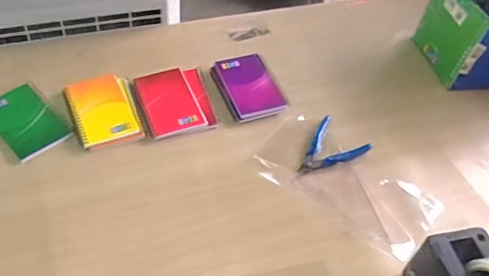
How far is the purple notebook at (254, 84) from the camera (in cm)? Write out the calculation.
Opposite edges: (232, 57), (264, 117)
Actual size ≈ 11.0 cm
Size in pixels = √((264 - 232)² + (117 - 57)²) = 68 px
Focal length ≈ 480 px
Distance from the camera = focal length · actual size / size in pixels = 480 · 11.0 / 68 = 77.6 cm
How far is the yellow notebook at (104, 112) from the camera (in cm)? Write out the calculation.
Opposite edges: (92, 78), (113, 143)
Actual size ≈ 10.3 cm
Size in pixels = √((113 - 92)² + (143 - 78)²) = 68 px
Distance from the camera = focal length · actual size / size in pixels = 480 · 10.3 / 68 = 72.7 cm
